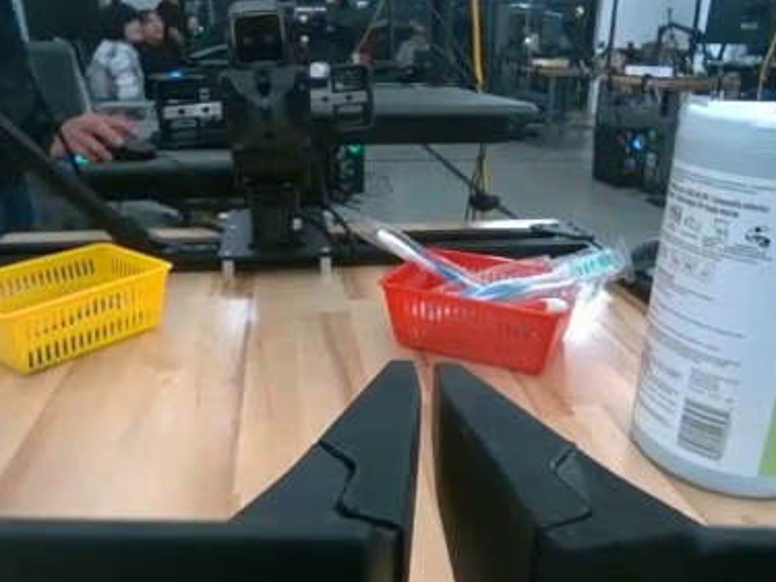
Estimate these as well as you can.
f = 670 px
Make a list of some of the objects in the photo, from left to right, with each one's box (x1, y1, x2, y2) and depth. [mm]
plastic-wrapped toothbrush: [372, 228, 480, 290], 600 mm
red plastic basket: [381, 251, 571, 373], 510 mm
plastic-wrapped toothbrush: [461, 249, 627, 302], 536 mm
computer monitor: [540, 8, 565, 50], 5348 mm

